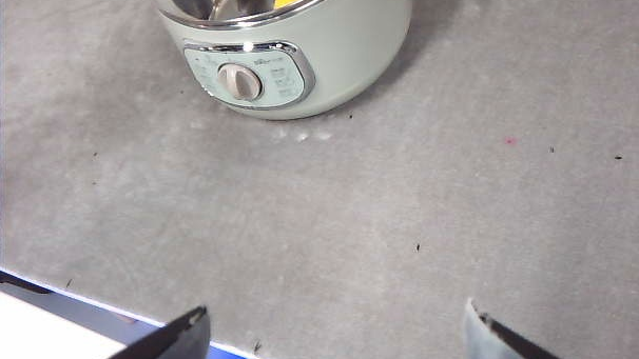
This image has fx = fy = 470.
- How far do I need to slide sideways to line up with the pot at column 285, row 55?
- 1.9 inches left
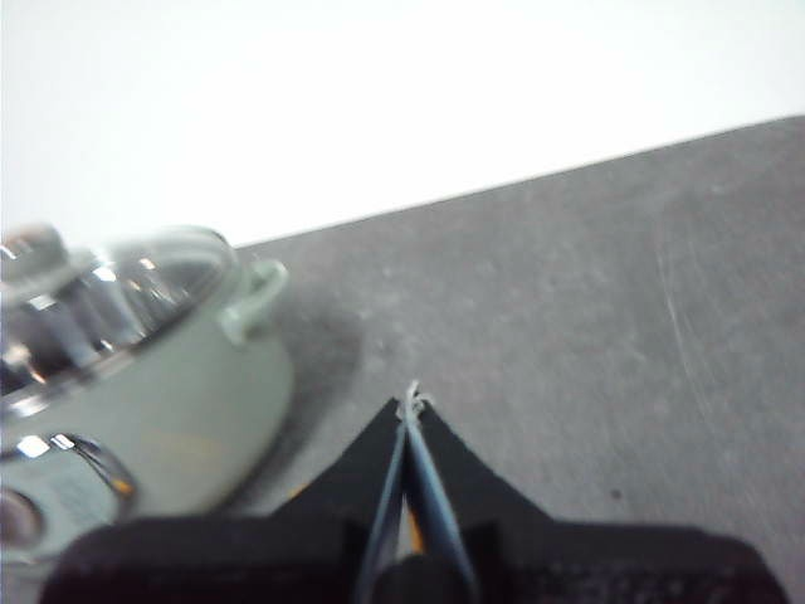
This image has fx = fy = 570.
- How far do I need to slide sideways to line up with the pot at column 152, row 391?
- 5.7 inches left
